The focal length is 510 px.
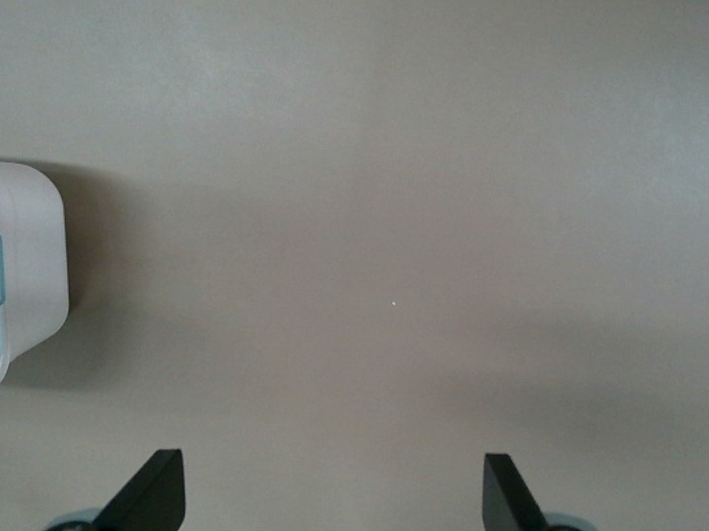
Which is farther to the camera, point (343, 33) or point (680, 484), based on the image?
point (680, 484)

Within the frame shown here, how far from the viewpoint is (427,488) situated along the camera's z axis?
60.1cm

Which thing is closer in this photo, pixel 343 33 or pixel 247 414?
pixel 343 33

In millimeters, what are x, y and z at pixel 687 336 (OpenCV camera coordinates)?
(367, 78, 545)

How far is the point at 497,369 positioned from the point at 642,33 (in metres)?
0.375

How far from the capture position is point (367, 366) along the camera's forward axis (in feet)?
1.905

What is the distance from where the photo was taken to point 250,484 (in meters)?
0.620

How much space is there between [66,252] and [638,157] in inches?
24.79

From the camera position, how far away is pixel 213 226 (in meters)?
0.568

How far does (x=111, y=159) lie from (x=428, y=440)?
47.5 centimetres

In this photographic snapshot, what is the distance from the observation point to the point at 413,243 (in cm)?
55.2

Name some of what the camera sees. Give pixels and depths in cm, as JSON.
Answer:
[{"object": "pale pink tub", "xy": [29, 259], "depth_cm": 50.3}]

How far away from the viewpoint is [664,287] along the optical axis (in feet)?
1.764

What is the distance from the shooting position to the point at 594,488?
1.915 feet

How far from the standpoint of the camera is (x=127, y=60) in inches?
21.43

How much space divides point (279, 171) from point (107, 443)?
15.55 inches

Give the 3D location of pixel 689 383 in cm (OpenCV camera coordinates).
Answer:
(37.8, 13.3, 55.3)

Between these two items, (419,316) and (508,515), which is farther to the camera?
(419,316)
